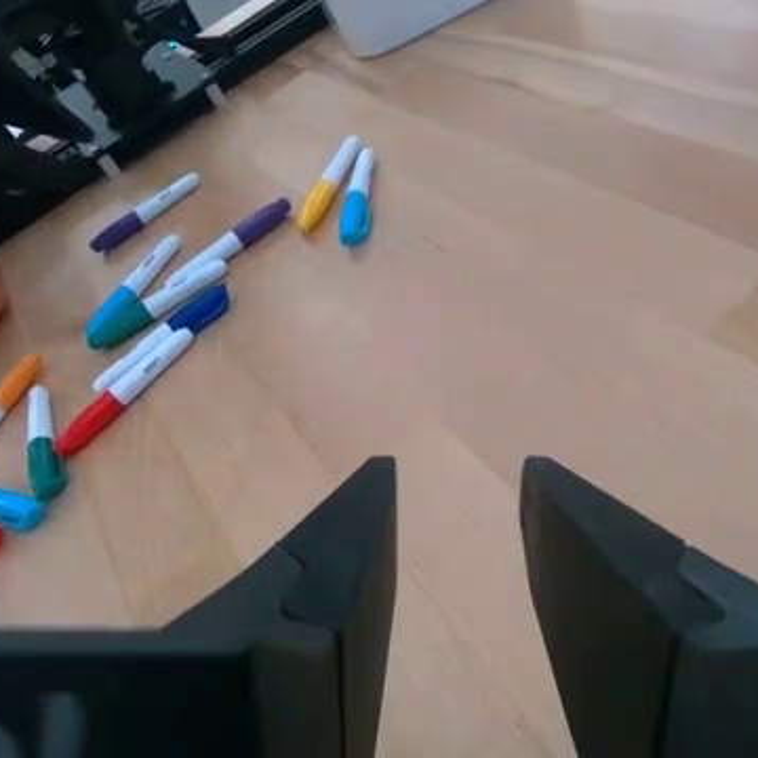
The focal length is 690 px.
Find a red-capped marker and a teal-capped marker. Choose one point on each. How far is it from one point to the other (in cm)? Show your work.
Red-capped marker: at (118, 396), depth ≈ 33.8 cm
Teal-capped marker: at (49, 476), depth ≈ 31.7 cm
Difference across the image ≈ 4.4 cm
Depth difference = 33.8 - 31.7 = 2.1 cm
Straight-line distance = √(difference across the image² + depth difference²) = √(4.4² + 2.1²) = 4.9 cm
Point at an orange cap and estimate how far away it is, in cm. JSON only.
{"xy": [20, 377], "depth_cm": 38.2}
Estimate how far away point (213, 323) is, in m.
0.367
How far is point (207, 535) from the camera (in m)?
0.274
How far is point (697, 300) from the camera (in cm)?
26.6
